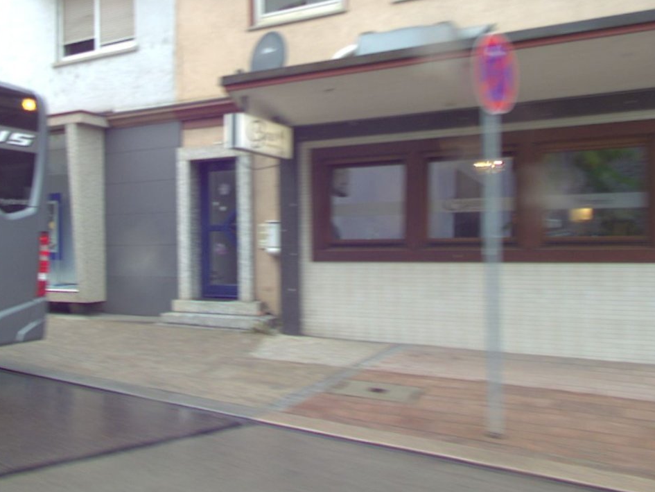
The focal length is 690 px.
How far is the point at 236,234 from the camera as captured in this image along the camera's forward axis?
34.1 ft

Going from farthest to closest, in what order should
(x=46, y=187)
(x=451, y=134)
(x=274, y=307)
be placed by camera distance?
(x=274, y=307) > (x=451, y=134) > (x=46, y=187)

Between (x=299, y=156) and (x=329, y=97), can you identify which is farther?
(x=299, y=156)

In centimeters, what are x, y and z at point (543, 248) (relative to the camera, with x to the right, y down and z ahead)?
(232, 1, 811)

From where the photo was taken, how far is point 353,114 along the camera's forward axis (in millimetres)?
8709

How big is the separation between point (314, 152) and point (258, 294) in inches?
89.7

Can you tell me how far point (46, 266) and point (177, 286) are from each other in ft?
12.0

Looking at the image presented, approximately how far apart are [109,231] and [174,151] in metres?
1.78

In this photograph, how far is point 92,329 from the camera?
9590mm

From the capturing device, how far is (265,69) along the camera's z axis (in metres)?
7.80

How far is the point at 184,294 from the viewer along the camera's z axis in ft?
34.2

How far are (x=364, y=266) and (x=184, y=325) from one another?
2.83m

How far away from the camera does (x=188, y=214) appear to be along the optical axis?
34.3 feet

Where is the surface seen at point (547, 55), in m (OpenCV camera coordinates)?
(2.08, -1.80, 7.08)

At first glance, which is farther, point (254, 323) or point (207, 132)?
point (207, 132)

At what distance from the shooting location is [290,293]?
919 centimetres

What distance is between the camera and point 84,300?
10722 millimetres

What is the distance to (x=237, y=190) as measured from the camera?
1004 cm

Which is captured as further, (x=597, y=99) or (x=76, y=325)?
(x=76, y=325)

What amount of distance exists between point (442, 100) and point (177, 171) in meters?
4.24

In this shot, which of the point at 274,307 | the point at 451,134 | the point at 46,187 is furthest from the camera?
the point at 274,307

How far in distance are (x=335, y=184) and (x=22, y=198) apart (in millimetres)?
4004

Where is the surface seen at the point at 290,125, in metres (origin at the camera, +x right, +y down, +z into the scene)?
(-0.51, -1.53, 9.10)
